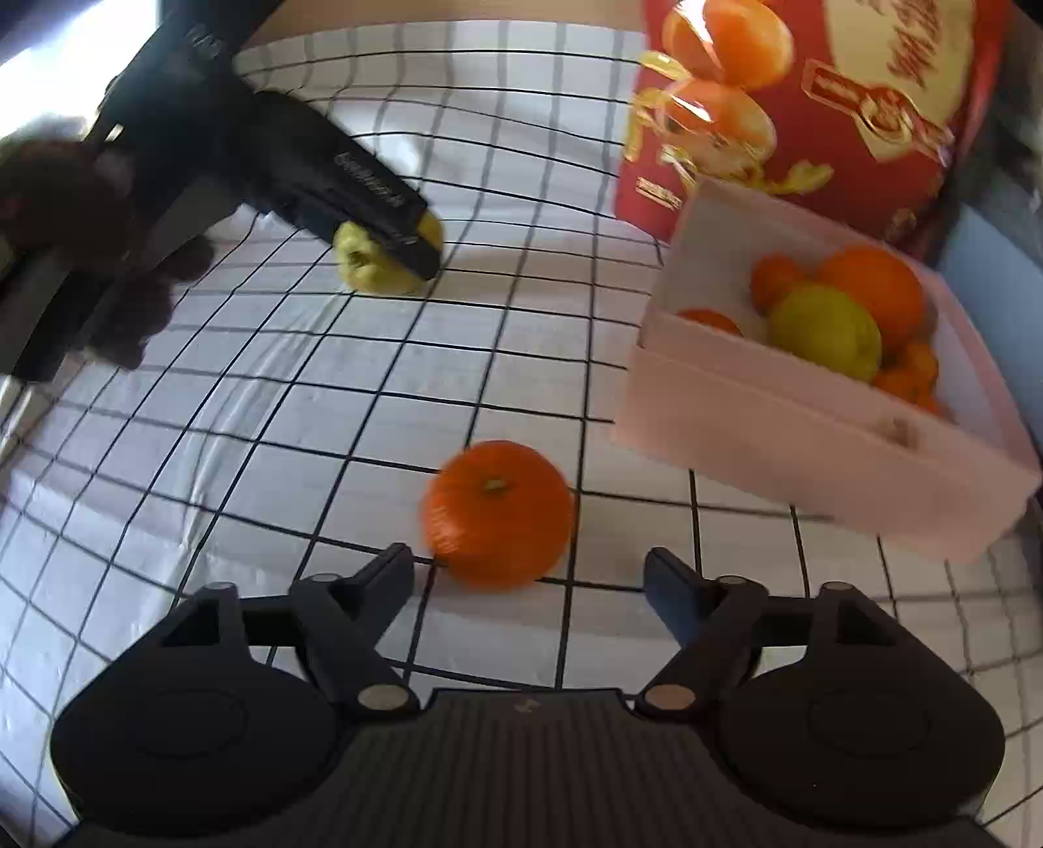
Operator: Sliding the large orange at (497, 507) straight sideways in the image until it meets the small orange fruit at (776, 275), which direction would it travel: left or right?
Robot: Right
Operator: Sorting by position in the frame with the highest in the image listed first, which of the large orange at (497, 507) or the small orange fruit at (776, 275) comes first?
Robot: The small orange fruit
Operator: Pushing it toward the image centre, which direction does the pink box at (758, 419) go: right or left?
Robot: Left
Operator: If the gripper traveled in a straight line from the camera to each object, which trip would be shorter, the large orange at (497, 507) or the small orange fruit at (776, 275)?
Robot: The large orange
Operator: If the two objects were actually the same size, which would look smaller in the image, the small orange fruit at (776, 275) or the large orange at (497, 507)?
Robot: The small orange fruit
Operator: If you cut out the small orange fruit at (776, 275) and the large orange at (497, 507) and pasted them in a row reversing their left-to-right order, which would be leftmost, the large orange at (497, 507) or the small orange fruit at (776, 275)?
Robot: The small orange fruit
